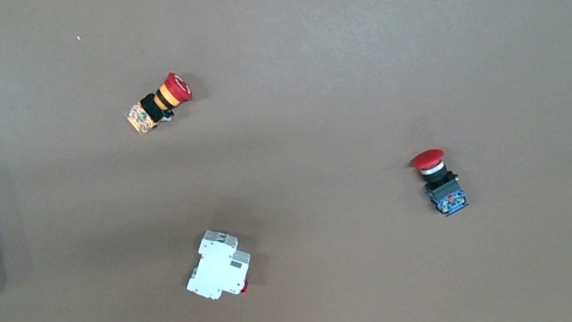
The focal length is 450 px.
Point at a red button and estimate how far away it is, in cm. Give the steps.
Position in the image: (426, 161)
Edge pixels: (414, 166), (443, 152)
Span in the image = sqrt((443 - 414)^2 + (166 - 152)^2) = 32 px
Actual span: about 3.7 cm
Depth = focal length * actual span / span in the image = 450 * 3.7 / 32 = 52.0 cm
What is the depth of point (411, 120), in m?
0.56
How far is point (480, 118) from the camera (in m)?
0.55
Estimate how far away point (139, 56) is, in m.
0.55
